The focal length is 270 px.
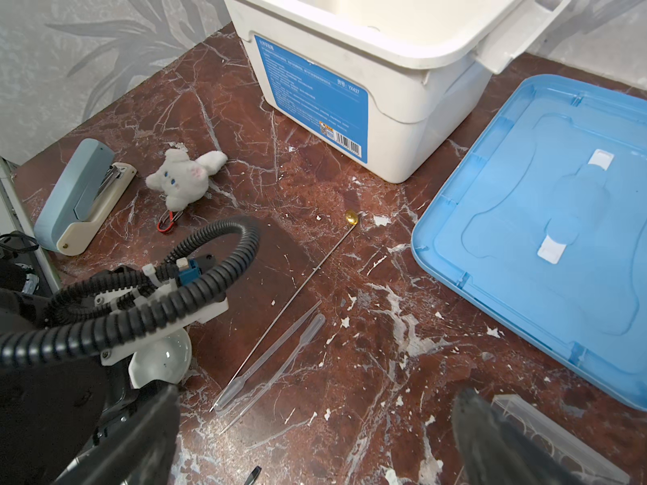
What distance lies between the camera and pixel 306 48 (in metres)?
0.275

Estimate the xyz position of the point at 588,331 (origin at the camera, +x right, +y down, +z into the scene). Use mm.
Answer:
(243, 77, 260)

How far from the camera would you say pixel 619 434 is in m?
0.231

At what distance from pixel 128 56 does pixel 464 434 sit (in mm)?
762

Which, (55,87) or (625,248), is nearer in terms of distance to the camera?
(625,248)

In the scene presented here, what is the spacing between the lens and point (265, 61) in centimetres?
35.6

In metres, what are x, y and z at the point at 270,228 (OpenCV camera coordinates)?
(-0.069, -0.016, 0.350)

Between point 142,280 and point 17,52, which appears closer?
point 142,280

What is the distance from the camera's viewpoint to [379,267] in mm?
313

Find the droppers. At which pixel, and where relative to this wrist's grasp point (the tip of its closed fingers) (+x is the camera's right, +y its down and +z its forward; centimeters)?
(286, 363), offset (-3.4, 6.4, 18.2)

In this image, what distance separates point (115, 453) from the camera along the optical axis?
0.064 meters

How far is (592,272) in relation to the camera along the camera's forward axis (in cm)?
28.3

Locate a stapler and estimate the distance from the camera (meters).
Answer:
(82,197), 0.354 meters

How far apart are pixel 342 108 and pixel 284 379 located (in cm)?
27.8

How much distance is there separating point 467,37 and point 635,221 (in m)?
0.273

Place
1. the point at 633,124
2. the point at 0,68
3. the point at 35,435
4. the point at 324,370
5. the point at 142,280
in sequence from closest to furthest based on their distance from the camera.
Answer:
the point at 35,435
the point at 142,280
the point at 324,370
the point at 633,124
the point at 0,68

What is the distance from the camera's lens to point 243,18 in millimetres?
313

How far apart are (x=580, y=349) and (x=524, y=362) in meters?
0.048

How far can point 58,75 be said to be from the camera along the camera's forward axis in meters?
0.487

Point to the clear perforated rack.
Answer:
[557, 441]
